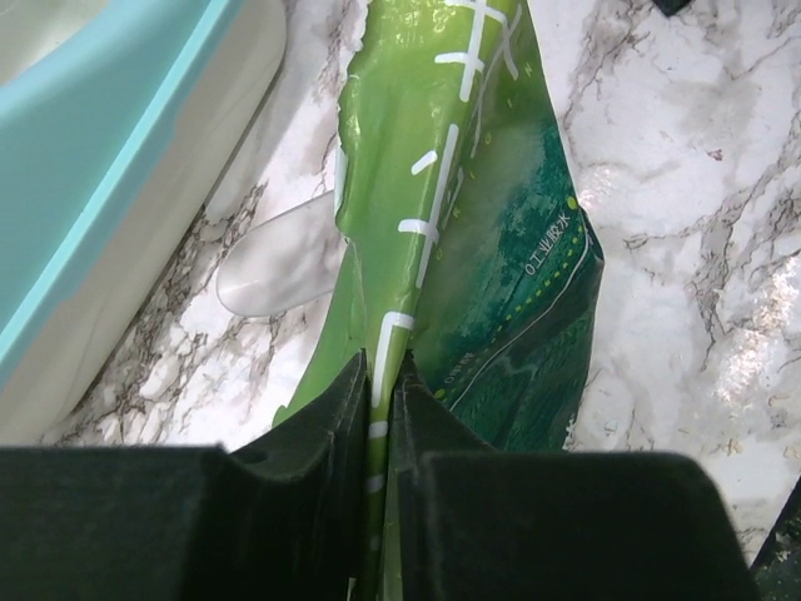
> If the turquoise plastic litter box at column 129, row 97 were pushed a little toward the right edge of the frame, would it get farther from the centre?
no
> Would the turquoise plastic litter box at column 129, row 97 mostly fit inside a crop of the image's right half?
no
